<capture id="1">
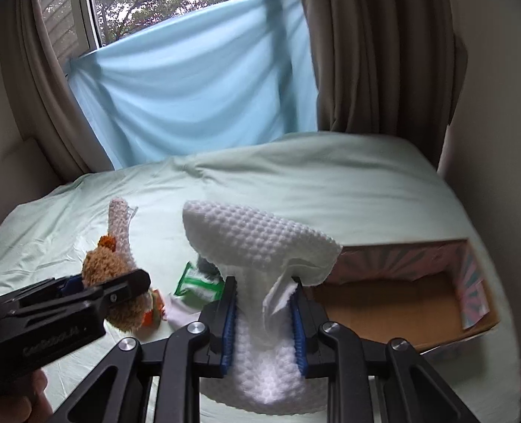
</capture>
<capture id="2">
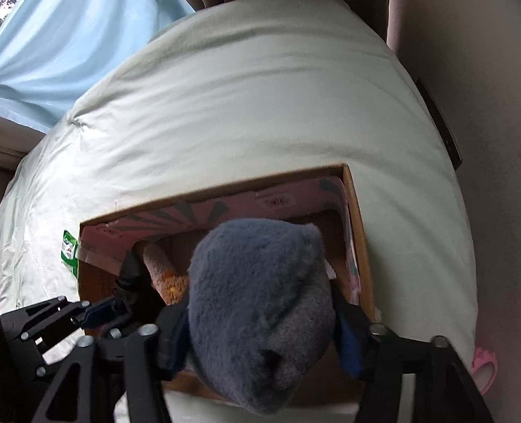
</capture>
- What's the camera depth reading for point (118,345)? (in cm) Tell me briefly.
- Point (118,345) has a depth from the camera of 6 cm.
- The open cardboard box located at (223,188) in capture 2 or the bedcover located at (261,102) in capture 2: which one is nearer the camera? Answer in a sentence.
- Of the open cardboard box located at (223,188) in capture 2 and the bedcover located at (261,102) in capture 2, the one in front from the camera's view is the open cardboard box.
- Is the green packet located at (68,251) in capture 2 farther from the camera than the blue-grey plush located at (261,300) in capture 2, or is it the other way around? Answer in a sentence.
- Of the green packet located at (68,251) in capture 2 and the blue-grey plush located at (261,300) in capture 2, the camera is farther from the green packet.
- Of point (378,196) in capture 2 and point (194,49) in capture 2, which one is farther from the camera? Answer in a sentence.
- Ranking point (194,49) in capture 2 and point (378,196) in capture 2 by depth, the farther comes out as point (194,49) in capture 2.
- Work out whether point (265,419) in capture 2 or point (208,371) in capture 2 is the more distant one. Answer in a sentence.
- Of point (265,419) in capture 2 and point (208,371) in capture 2, the one farther from the camera is point (265,419) in capture 2.
